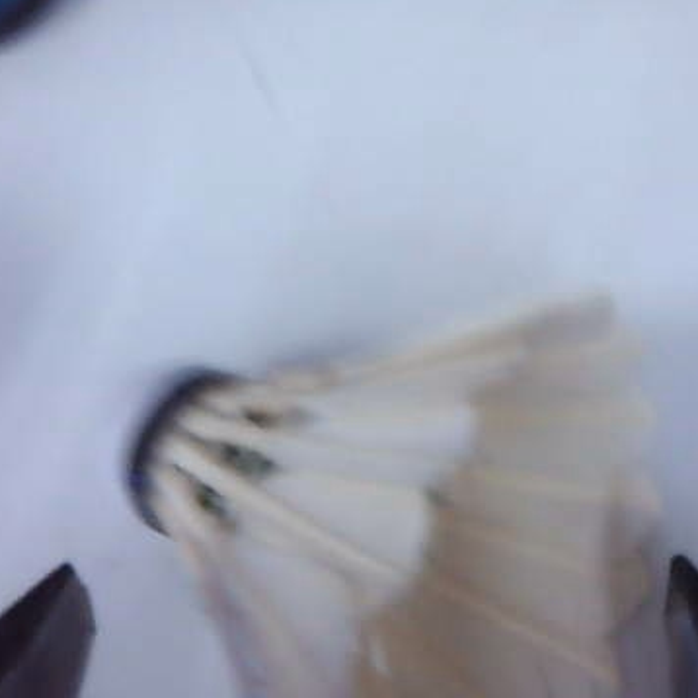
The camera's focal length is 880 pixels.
How far ahead of the fingertips, along the approach axis, is the badminton at (418, 511)?
A: 3 centimeters
B: 6 centimeters
A: 3 centimeters

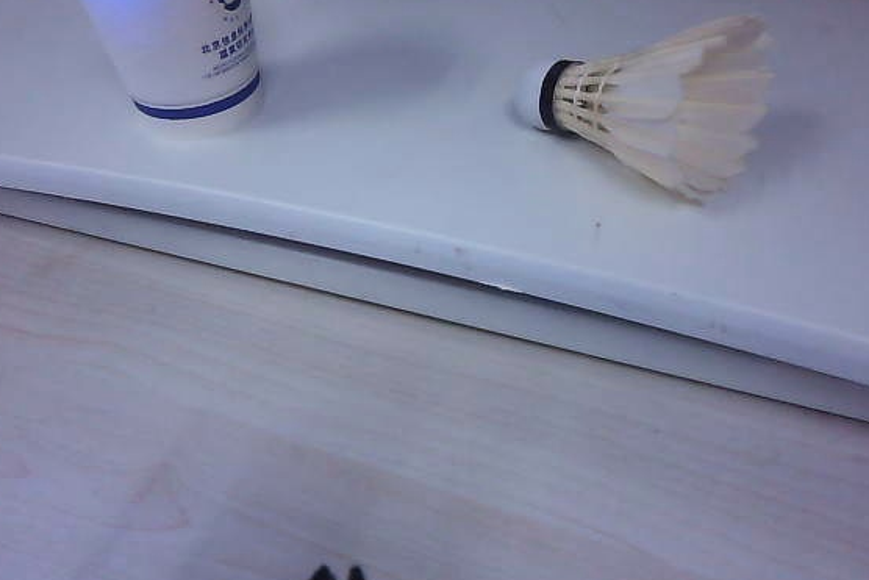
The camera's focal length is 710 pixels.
How far ahead of the fingertips, along the approach axis, is the badminton?
A: 32 centimeters
B: 17 centimeters
C: 62 centimeters
B: 17 centimeters

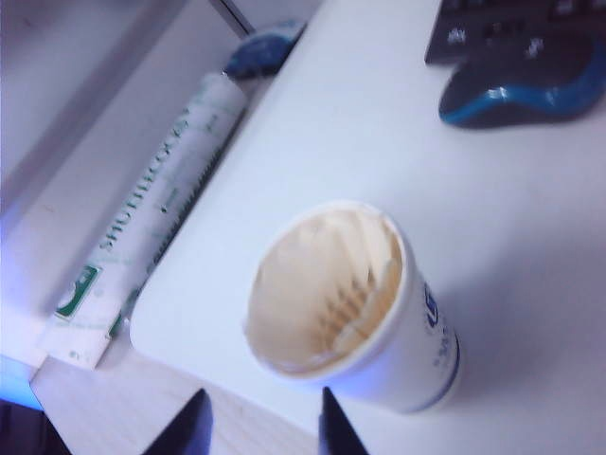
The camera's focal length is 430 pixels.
How far ahead of the fingertips, along the approach axis, is the badminton at (331, 285)?
A: 8 centimeters
B: 2 centimeters
C: 4 centimeters
A: 8 centimeters

